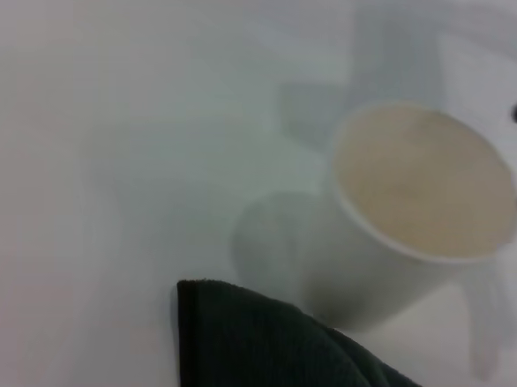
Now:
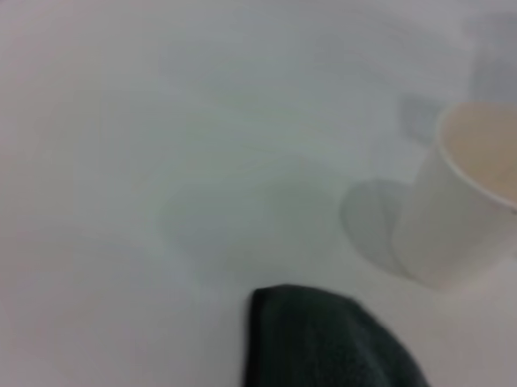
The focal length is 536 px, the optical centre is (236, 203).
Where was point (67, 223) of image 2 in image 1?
out of view
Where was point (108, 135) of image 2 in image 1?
out of view
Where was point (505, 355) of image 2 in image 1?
out of view
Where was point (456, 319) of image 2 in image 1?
[386, 359]
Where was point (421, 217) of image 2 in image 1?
[330, 260]
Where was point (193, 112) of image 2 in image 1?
[39, 143]
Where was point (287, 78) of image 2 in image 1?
[156, 76]
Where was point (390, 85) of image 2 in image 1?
[279, 67]
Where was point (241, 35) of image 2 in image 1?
[92, 26]
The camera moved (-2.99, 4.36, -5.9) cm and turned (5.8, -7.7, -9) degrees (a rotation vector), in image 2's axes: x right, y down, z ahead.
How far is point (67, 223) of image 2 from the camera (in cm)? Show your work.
Same point in image 1: out of view, so can't triangulate
Depth ≈ 27.3 cm
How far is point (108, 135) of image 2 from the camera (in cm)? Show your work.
Same point in image 1: out of view, so can't triangulate
Depth ≈ 31.4 cm
